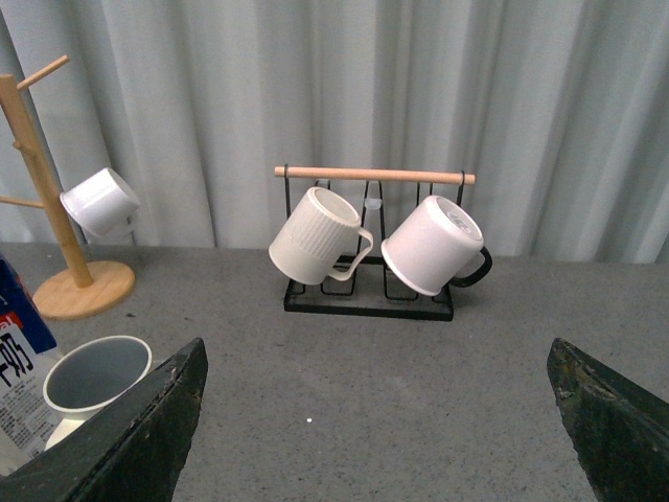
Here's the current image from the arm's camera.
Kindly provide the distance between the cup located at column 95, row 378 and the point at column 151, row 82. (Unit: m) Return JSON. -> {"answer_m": 0.387}
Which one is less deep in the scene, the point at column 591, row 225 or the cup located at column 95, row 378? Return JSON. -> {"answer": "cup located at column 95, row 378"}
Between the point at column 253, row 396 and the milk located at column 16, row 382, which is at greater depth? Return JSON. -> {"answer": "point at column 253, row 396"}
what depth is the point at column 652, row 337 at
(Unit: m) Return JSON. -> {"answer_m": 0.516}
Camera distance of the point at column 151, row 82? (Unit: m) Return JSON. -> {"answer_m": 0.549}
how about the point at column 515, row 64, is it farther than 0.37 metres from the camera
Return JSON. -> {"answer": true}
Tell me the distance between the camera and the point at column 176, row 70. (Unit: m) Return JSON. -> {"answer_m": 0.553}
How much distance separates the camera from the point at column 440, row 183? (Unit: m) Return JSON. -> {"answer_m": 0.508}
